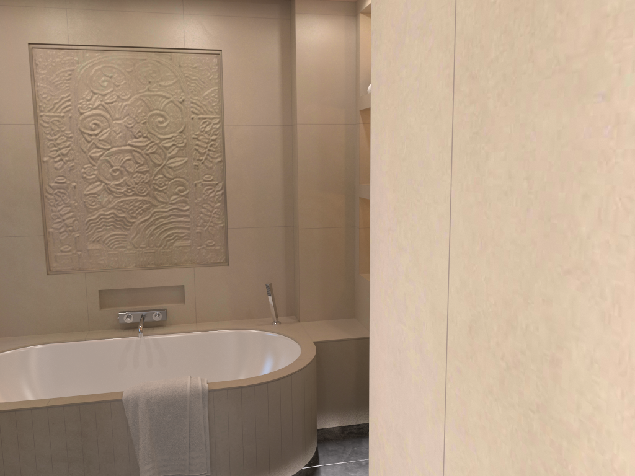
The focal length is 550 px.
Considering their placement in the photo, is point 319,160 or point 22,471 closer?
point 22,471

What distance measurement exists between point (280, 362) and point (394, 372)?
9.02 feet

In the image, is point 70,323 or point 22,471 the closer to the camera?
point 22,471

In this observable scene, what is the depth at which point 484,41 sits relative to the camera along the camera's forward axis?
38 cm

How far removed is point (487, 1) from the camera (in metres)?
0.38

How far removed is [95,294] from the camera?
334 centimetres

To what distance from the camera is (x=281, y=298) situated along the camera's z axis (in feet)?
11.8

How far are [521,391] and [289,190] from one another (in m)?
3.21

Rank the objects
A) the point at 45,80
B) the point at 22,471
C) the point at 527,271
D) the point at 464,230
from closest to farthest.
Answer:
the point at 527,271 → the point at 464,230 → the point at 22,471 → the point at 45,80

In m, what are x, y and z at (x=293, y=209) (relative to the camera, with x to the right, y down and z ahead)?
(-0.16, -0.18, 3.54)

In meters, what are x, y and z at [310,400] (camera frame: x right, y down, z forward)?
(-0.04, 0.84, 2.85)

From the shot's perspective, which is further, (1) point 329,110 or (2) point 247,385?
(1) point 329,110

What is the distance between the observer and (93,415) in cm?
239

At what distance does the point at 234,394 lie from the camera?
2.53 metres

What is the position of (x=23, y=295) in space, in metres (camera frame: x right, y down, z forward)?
(-1.73, 0.34, 3.25)

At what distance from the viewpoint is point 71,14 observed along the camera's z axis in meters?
3.10

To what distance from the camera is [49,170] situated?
10.5 ft

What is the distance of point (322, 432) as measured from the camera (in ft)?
10.4

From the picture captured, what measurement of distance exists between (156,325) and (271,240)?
0.89 meters

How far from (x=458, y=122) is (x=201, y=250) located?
3.17m

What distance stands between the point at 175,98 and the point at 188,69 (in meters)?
0.19

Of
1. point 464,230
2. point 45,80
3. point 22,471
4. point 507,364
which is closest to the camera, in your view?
point 507,364

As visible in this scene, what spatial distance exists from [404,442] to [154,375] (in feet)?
9.65
